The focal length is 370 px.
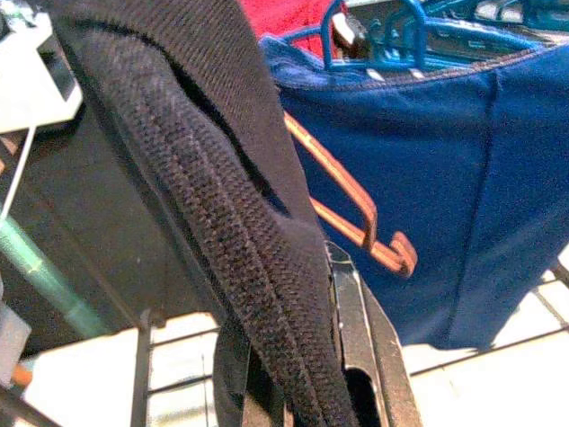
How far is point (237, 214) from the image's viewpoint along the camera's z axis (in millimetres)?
59

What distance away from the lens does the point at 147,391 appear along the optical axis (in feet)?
2.829

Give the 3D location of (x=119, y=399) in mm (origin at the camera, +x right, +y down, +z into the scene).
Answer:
(-385, 434, 864)

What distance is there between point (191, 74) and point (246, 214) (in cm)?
2.5

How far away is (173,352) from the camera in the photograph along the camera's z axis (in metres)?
0.920

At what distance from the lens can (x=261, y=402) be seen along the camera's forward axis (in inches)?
2.38

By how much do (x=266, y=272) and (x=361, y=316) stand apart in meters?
0.025

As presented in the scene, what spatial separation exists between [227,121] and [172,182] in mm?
17

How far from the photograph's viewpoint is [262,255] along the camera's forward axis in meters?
0.060

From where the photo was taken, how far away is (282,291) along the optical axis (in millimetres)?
60

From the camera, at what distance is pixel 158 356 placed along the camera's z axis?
3.021 ft

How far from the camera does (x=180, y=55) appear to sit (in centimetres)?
6.1

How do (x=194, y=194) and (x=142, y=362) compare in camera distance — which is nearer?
(x=194, y=194)

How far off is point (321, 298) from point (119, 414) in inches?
38.03

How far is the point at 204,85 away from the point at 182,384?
930 millimetres

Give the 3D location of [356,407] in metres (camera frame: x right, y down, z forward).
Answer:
(0.013, 0.034, 0.064)

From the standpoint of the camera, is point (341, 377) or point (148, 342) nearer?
point (341, 377)

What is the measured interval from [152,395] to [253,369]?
93.1 centimetres

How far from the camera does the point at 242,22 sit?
0.248 ft

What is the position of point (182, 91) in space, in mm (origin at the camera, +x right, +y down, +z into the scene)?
(-18, -21, 64)

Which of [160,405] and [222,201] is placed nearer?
[222,201]
